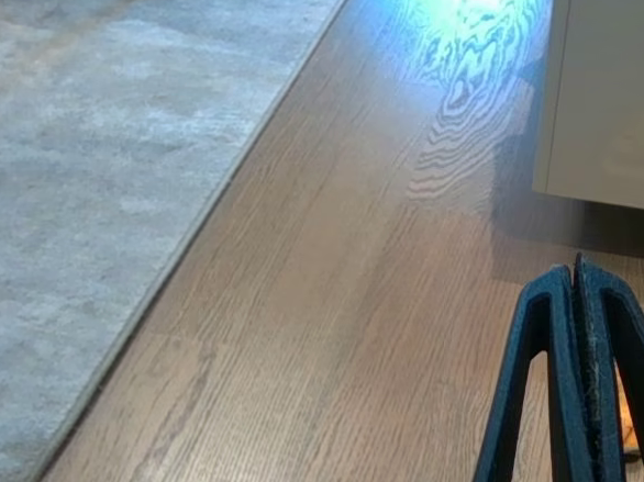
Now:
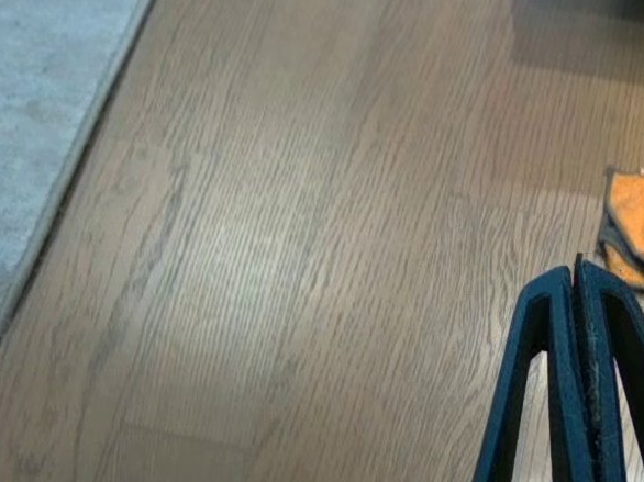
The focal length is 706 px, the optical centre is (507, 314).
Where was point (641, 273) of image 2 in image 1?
hidden
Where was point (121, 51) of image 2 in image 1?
[169, 265]
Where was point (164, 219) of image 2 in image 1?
[189, 397]
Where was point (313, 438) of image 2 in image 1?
out of view
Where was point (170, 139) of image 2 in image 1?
[202, 334]
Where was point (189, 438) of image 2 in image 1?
out of view
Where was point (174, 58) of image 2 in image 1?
[212, 272]
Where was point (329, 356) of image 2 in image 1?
out of view
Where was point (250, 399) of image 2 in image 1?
out of view
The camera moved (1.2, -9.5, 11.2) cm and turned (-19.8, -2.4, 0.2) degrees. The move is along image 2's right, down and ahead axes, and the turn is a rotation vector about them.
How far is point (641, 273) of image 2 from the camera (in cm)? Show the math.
In image 1: hidden, so can't triangulate
Depth ≈ 71.4 cm
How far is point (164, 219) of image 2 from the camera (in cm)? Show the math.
In image 1: (189, 397)
Lens distortion: small
Without the rotation = (189, 397) rotated by (19.8, 2.4, -0.2) degrees = (218, 152)
Disparity in y = 152 − 219 = -67 px
Pixels from centre = 152 − 314 = -162 px
Depth = (focal length × move down − pixels from centre × move ahead) / disparity = (706 × (-9.5) − (-162) × 11.2) / (-67) = (-6707 − (-1814.4)) / (-67) = -4892.6 / (-67) = 73.0 cm
